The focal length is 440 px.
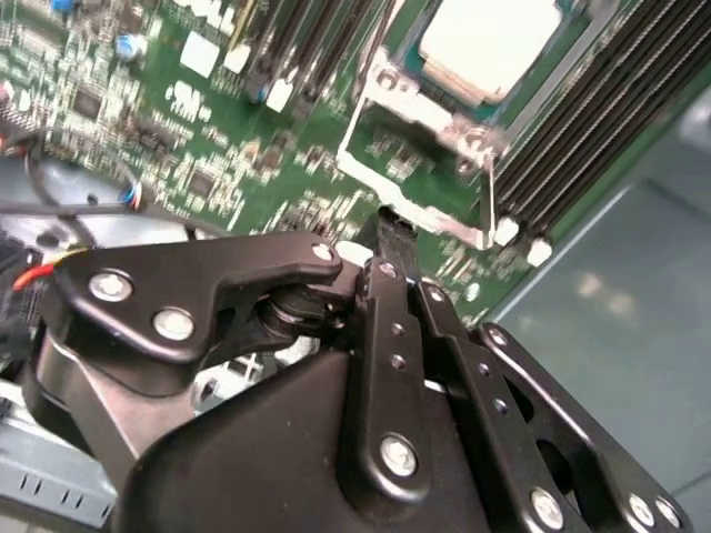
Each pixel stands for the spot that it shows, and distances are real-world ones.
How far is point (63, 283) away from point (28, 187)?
7.40 inches

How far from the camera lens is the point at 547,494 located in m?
0.068

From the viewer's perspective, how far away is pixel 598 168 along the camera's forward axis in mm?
196

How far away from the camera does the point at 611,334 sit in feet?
0.682

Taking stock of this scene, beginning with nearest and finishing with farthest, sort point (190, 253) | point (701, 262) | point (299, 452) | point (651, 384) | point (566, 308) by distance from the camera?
point (299, 452) < point (190, 253) < point (701, 262) < point (566, 308) < point (651, 384)

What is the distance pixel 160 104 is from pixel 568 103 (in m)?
0.176

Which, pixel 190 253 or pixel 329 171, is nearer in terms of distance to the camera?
pixel 190 253

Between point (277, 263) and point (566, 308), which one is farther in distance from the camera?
point (566, 308)

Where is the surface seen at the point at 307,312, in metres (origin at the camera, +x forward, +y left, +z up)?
(0.112, 0.012, -0.012)

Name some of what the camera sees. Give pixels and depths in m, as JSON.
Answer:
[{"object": "thin bare-metal locking lever", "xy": [492, 199], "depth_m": 0.198}, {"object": "thin square metal frame plate", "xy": [413, 114], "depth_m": 0.180}]

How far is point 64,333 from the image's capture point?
6.6cm

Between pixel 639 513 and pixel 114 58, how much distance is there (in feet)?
0.744

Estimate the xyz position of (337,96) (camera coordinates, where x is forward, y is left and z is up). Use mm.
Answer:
(188, 7, 72)

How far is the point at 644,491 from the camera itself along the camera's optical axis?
86 millimetres

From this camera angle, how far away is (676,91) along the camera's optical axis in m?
0.180

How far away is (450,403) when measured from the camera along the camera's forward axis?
3.57 inches

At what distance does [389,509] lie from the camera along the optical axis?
0.189 ft

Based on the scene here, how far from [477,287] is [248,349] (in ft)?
0.515
